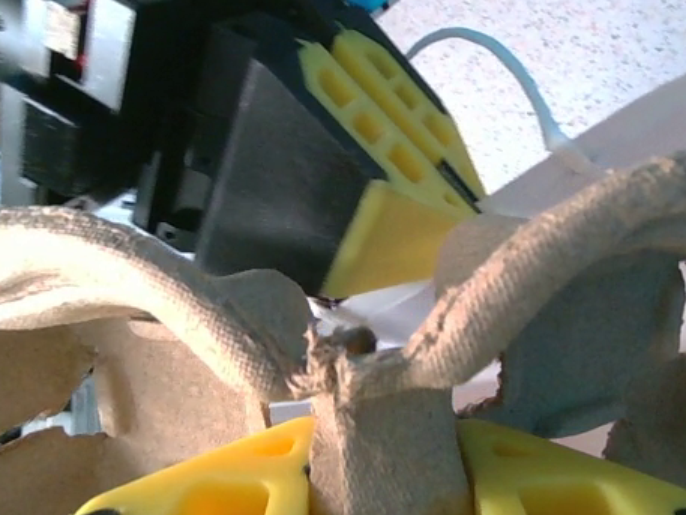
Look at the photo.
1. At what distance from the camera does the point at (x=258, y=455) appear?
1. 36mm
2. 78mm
2.
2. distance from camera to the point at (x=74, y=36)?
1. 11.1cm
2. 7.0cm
1.
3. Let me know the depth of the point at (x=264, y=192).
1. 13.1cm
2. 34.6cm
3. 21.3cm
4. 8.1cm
1.
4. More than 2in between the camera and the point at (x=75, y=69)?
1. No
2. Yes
2.
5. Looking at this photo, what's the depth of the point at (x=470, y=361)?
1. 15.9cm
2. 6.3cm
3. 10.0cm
2.
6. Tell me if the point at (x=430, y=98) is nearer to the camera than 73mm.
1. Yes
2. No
2.
